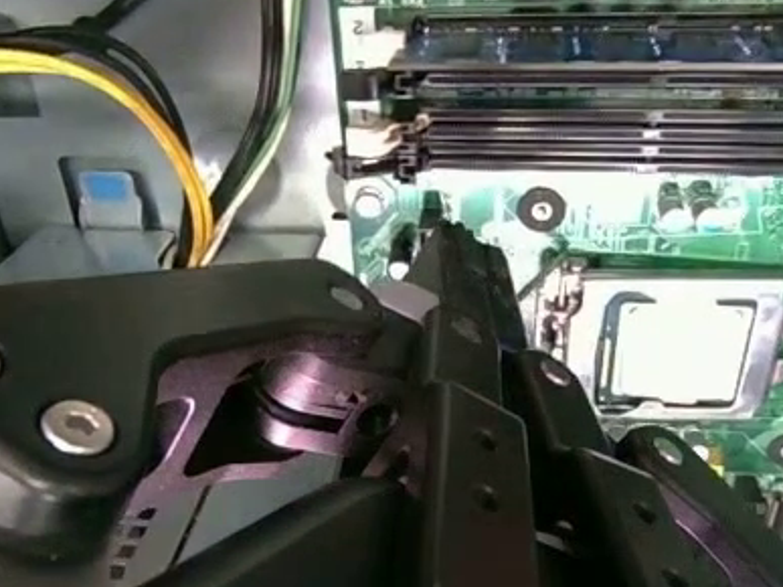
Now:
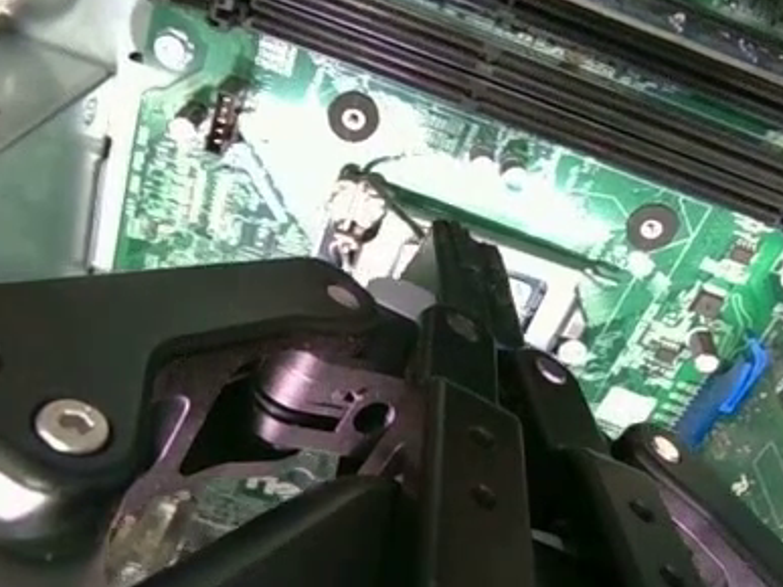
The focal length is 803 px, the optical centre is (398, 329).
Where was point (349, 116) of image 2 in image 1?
[536, 209]
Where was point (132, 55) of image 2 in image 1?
[335, 215]
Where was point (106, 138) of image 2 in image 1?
hidden
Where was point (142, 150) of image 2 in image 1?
hidden
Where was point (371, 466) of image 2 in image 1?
on the gripper
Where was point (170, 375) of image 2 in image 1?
on the gripper
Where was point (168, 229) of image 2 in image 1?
hidden
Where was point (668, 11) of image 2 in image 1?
out of view
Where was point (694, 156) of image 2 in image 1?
out of view
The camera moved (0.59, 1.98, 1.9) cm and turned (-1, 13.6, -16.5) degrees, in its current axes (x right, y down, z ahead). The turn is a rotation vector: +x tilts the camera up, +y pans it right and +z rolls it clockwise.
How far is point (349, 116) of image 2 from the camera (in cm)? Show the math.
Match in image 1: (536, 209)
Lens distortion: small
With the camera's turn undone = (536, 209) rotated by (1, -13.6, 16.5) degrees = (377, 213)
Shift in y = 213 − 116 = 97 px
Pixels from centre = 213 − 329 = -116 px
Depth = (focal length × move down − pixels from centre × move ahead) / shift = (803 × 1.98 − (-116) × 1.9) / 97 = (1589.94 − (-220.4)) / 97 = 1810.34 / 97 = 18.7 cm
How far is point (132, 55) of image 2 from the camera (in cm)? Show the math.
Match in image 1: (335, 215)
Lens distortion: small
With the camera's turn undone = (335, 215) rotated by (1, -13.6, 16.5) degrees = (178, 154)
Shift in y = 154 − 55 = 99 px
Pixels from centre = 154 − 329 = -175 px
Depth = (focal length × move down − pixels from centre × move ahead) / shift = (803 × 1.98 − (-175) × 1.9) / 99 = (1589.94 − (-332.5)) / 99 = 1922.44 / 99 = 19.4 cm
